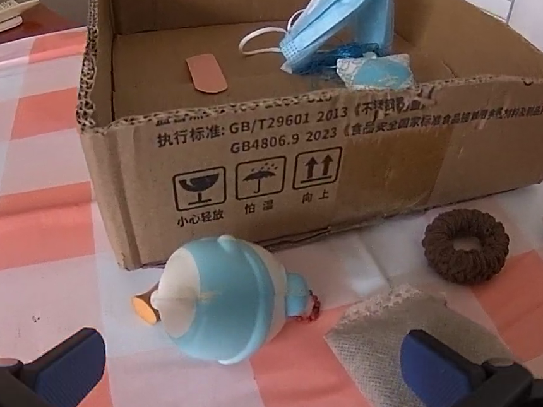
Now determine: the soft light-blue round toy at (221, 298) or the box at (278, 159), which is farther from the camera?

The box.

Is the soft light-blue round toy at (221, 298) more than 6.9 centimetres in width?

No.

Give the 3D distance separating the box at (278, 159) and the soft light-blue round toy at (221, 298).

Around 6.1 centimetres.

